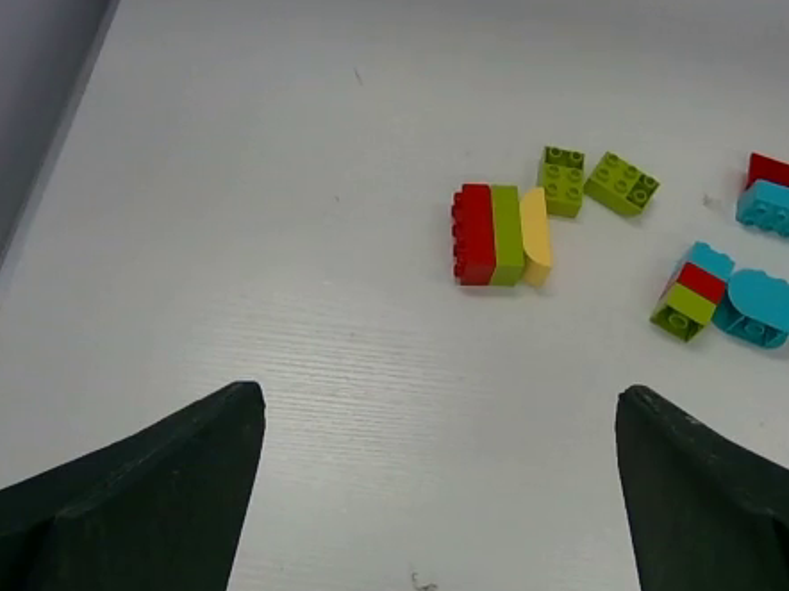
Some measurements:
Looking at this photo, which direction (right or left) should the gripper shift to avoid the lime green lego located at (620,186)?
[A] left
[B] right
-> [A] left
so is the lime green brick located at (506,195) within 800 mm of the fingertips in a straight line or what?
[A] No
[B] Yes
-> [B] Yes
